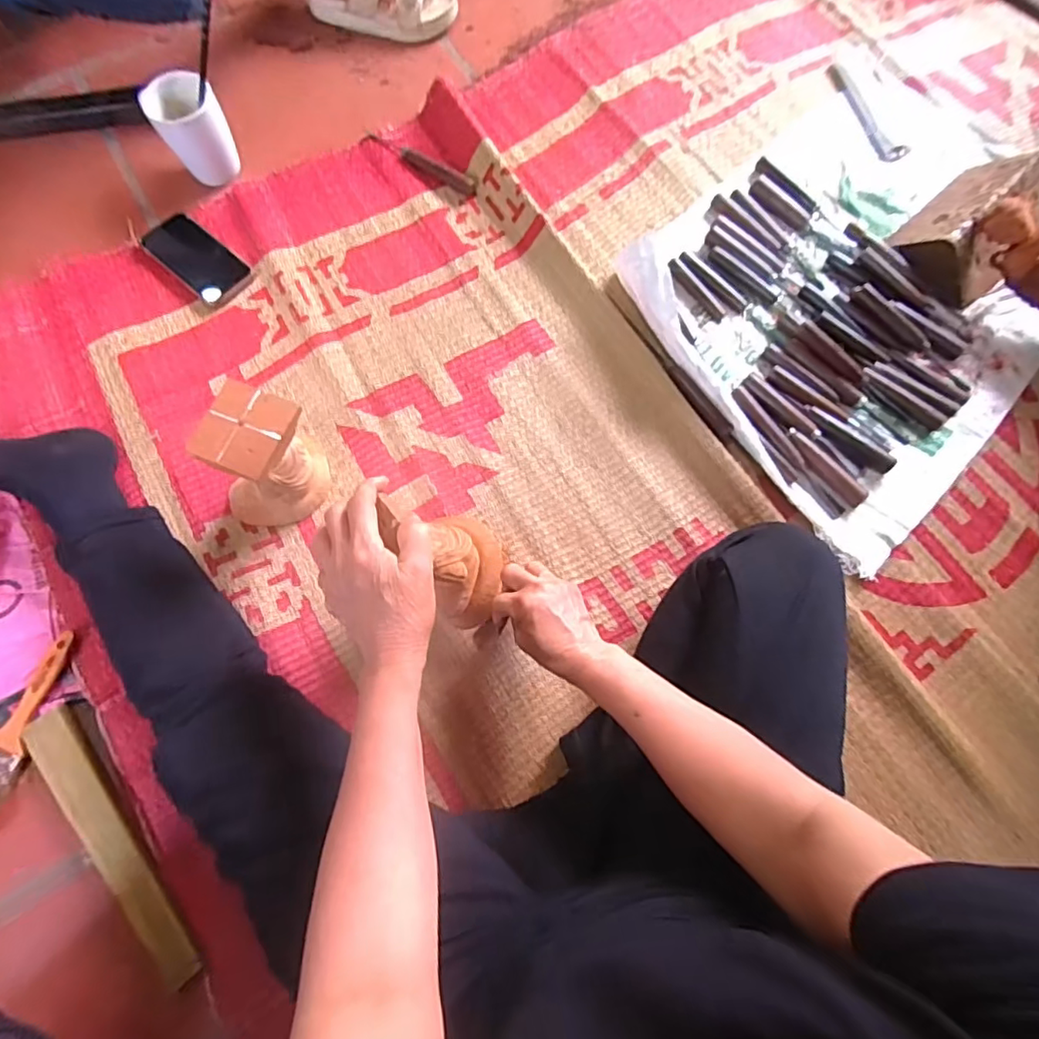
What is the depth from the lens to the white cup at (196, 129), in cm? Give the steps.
Opposite edges: (164, 73), (221, 187)
Real span parallel to the image plane: about 16.7 cm
Apparent span = sqrt((221 - 164)^2 + (187 - 73)^2) = 127 px
Focal length: about 560 px
Depth = focal length * real span / apparent span = 560 * 16.7 / 127 = 73.6 cm
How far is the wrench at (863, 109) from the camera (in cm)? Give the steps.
Opposite edges: (827, 70), (899, 159)
Real span parallel to the image plane: about 16.6 cm
Apparent span = sqrt((899 - 827)^2 + (159 - 70)^2) = 114 px
Depth = focal length * real span / apparent span = 560 * 16.6 / 114 = 81.5 cm
